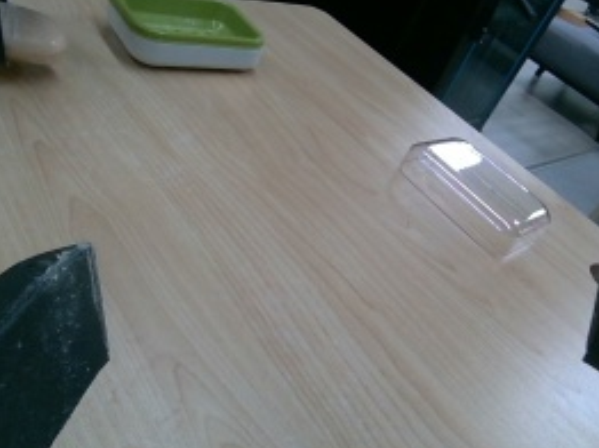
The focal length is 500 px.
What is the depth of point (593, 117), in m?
3.094
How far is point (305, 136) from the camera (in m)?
0.449
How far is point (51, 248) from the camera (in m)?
0.266
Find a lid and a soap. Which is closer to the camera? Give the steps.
Lid: at (469, 195), depth ≈ 43.2 cm
Soap: at (28, 42), depth ≈ 34.6 cm
Depths: 34.6 < 43.2
Answer: soap
